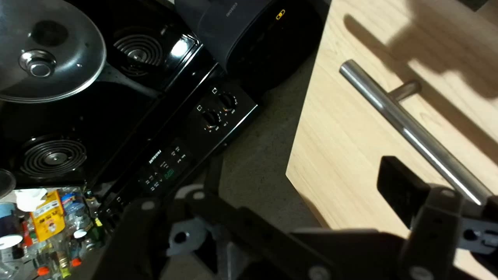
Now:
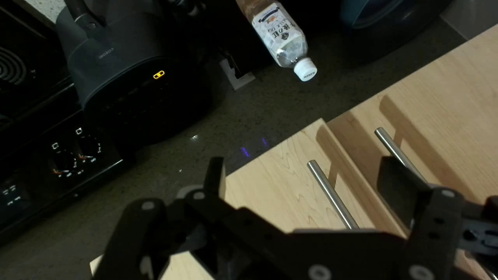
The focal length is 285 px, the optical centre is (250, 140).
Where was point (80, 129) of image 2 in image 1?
[215, 88]
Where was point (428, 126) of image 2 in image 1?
out of view
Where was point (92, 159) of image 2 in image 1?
[232, 111]
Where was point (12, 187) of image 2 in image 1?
[177, 148]
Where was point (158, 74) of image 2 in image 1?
[280, 14]
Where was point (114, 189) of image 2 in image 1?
[250, 135]
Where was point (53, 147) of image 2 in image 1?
[198, 109]
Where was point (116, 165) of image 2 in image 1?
[252, 112]
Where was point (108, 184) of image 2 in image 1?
[243, 132]
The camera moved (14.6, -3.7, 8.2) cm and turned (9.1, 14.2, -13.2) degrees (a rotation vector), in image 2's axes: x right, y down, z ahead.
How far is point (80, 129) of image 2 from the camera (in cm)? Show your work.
Match in image 1: (215, 88)
Lens distortion: small
Corrected for the turn = (215, 88) rotated by (-9.1, -14.2, 13.2) degrees = (150, 117)
Disparity in x = 150 − 80 = 70 px
Pixels from centre = 150 − 250 = -100 px
Depth = (focal length × move right − pixels from centre × move ahead) ÷ disparity = (285 × 14.6 − (-100) × 8.2) ÷ 70 = (4161 − (-820)) ÷ 70 = 4981 ÷ 70 = 71.2 cm
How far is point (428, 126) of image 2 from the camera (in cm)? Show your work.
Match in image 1: out of view, so can't triangulate
Depth ≈ 38.0 cm
